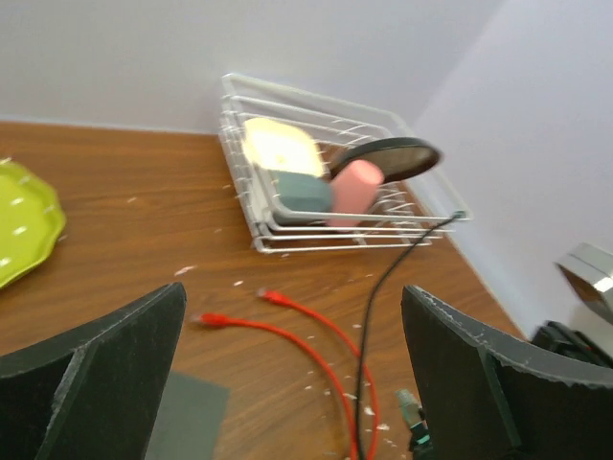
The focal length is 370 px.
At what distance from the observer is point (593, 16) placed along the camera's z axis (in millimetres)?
650

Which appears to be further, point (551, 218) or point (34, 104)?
point (551, 218)

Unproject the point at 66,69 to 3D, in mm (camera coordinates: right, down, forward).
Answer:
(-325, -216, 487)

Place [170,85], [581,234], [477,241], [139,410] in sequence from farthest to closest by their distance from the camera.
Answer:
[477,241]
[581,234]
[170,85]
[139,410]

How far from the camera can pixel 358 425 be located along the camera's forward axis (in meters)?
0.428

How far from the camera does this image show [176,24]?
50.8 centimetres

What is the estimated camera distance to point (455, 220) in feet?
2.201

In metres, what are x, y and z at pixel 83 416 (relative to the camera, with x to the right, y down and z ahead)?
(-0.051, 0.041, 0.082)

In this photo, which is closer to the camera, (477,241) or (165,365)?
(165,365)

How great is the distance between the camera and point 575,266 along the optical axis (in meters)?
0.221

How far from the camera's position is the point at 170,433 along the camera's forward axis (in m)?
0.332

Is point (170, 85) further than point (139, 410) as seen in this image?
Yes

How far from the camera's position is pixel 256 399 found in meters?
0.411

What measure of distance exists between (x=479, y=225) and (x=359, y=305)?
0.421 metres

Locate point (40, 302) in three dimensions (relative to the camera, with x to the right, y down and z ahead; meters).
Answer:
(-0.277, 0.071, 0.375)

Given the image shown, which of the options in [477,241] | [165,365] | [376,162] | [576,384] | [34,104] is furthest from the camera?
[477,241]

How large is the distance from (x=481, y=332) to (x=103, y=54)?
0.576m

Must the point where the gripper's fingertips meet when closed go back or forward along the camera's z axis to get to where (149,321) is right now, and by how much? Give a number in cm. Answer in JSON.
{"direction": "back", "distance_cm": 3.2}

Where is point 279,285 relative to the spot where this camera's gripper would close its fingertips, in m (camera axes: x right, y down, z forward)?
(-0.039, 0.049, 0.379)

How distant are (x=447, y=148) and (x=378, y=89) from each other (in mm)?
225

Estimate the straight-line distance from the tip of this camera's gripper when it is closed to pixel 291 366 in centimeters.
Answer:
33.8

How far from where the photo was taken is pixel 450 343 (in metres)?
0.099

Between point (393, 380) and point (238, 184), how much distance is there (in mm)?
377

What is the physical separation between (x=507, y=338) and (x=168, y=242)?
46.4cm

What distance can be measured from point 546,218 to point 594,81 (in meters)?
0.253

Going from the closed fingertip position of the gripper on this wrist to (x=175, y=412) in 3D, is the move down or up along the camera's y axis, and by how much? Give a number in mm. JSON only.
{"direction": "down", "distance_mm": 143}

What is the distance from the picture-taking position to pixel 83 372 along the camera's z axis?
0.082 m
